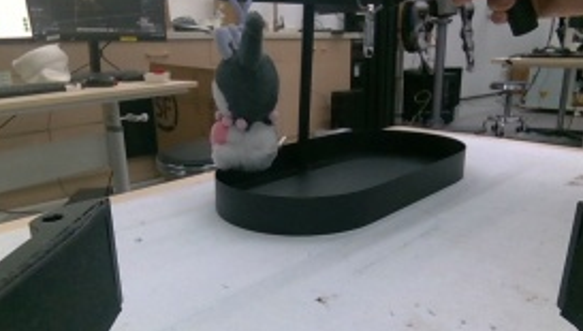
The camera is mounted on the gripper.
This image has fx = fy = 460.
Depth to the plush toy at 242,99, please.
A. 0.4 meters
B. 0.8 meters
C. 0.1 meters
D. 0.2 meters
A.
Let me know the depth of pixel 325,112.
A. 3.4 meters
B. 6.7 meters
A.
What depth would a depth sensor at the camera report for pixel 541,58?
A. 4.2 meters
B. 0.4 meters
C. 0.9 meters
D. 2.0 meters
D.
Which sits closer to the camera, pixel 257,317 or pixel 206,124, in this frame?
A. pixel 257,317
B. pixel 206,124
A.
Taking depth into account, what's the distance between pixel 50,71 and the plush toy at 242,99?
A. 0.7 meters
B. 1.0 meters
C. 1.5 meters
C.
